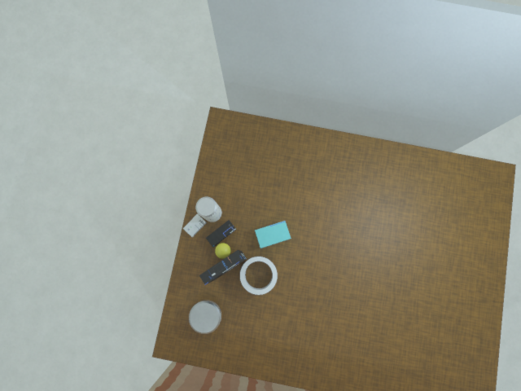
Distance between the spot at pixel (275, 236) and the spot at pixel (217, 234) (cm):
16.1
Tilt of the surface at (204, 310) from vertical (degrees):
90
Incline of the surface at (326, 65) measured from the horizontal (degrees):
90
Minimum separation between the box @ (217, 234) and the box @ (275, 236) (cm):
5.3
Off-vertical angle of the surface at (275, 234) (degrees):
90
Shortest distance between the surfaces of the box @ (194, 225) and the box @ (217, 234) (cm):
3.1
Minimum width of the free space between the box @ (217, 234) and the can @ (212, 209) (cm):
2.1
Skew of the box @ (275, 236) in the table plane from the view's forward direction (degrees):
72
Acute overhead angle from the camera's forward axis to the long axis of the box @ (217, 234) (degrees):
51
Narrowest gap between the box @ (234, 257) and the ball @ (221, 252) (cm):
0.8
